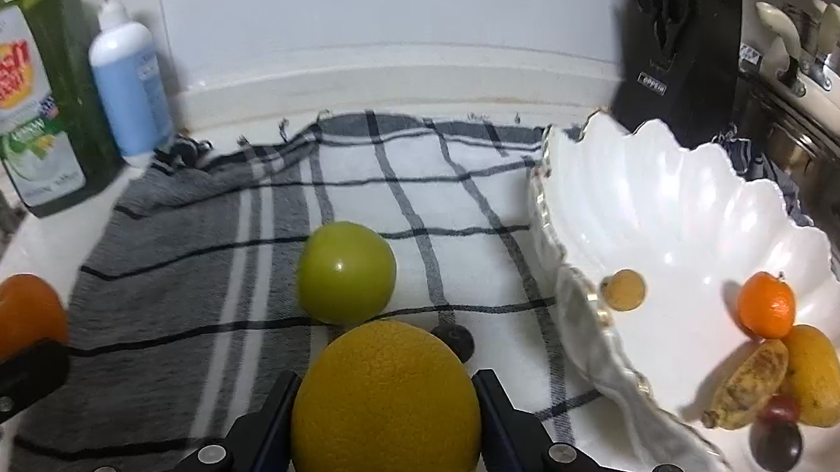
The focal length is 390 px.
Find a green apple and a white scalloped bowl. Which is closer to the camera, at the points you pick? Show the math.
Green apple: pixel (347, 271), depth ≈ 16.3 cm
White scalloped bowl: pixel (616, 200), depth ≈ 22.6 cm
Compare the depths: 16.3 < 22.6
Closer: green apple
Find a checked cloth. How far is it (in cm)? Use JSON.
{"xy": [185, 319], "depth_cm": 18.9}
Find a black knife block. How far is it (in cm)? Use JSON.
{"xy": [686, 92], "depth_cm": 28.9}
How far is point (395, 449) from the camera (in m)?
0.08
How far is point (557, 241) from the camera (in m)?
0.14
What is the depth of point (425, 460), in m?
0.08
